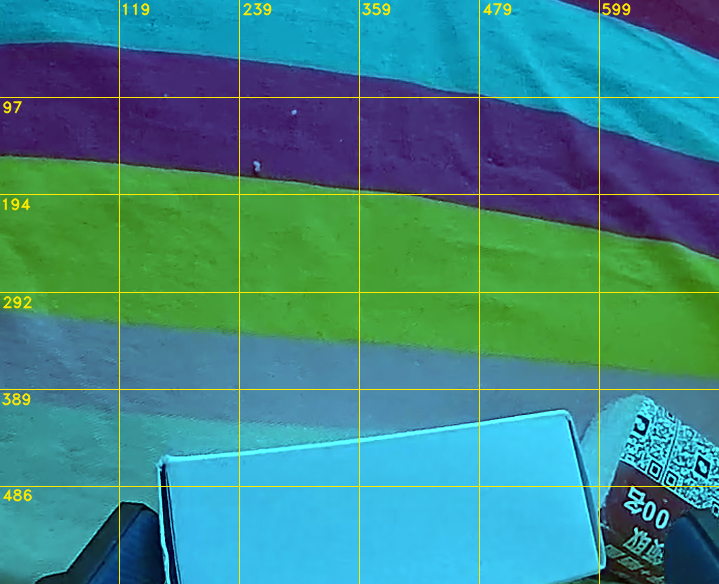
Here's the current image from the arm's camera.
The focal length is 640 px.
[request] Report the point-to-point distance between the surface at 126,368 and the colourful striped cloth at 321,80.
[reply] About 10.4 centimetres
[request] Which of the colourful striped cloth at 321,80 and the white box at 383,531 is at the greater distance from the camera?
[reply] The colourful striped cloth
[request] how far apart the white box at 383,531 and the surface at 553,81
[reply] About 16.9 centimetres
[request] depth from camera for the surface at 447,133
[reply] About 19.4 centimetres
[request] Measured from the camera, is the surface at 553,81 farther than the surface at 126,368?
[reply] Yes
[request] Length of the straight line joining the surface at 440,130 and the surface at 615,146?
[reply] About 6.6 centimetres
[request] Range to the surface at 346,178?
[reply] About 18.1 centimetres
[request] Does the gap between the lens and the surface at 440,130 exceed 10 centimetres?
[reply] Yes
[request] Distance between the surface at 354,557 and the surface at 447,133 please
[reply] About 13.3 centimetres
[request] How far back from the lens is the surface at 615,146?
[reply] About 20.8 centimetres
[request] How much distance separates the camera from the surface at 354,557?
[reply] About 10.7 centimetres
